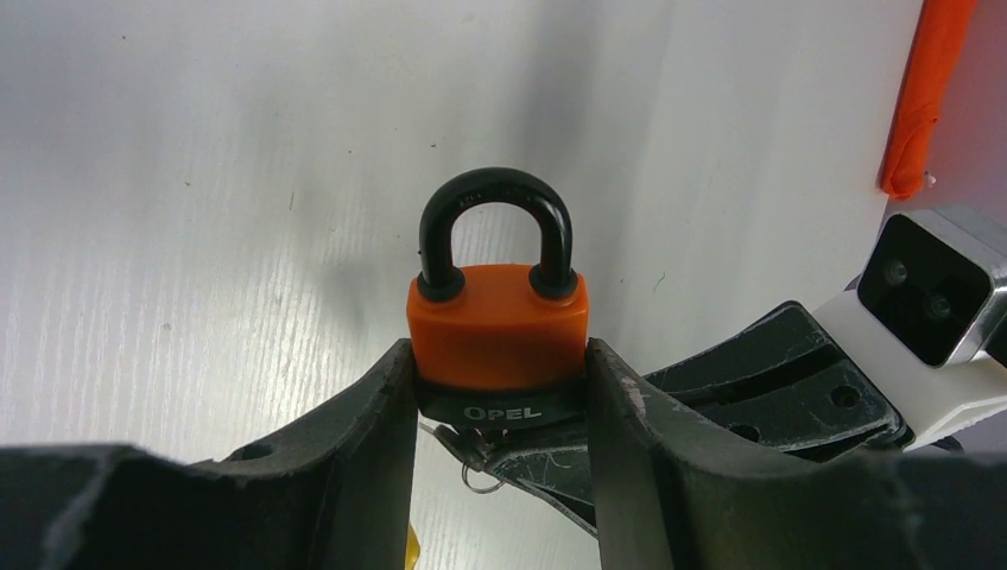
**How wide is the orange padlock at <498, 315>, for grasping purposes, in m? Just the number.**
0.040

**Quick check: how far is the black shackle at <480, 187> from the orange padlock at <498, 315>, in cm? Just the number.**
3.0

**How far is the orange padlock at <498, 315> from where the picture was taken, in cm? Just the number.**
11.4

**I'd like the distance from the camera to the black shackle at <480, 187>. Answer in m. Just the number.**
0.098

